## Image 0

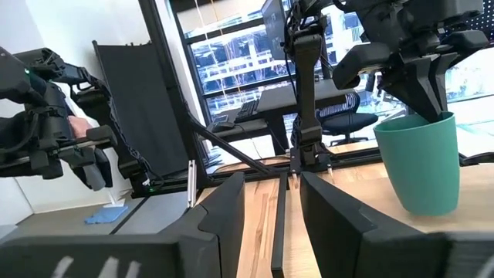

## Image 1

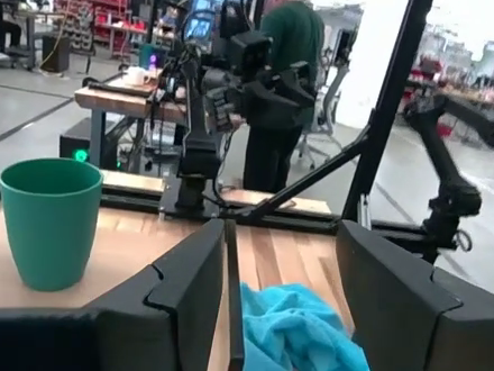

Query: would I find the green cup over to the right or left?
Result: left
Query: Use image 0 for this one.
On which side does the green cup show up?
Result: right
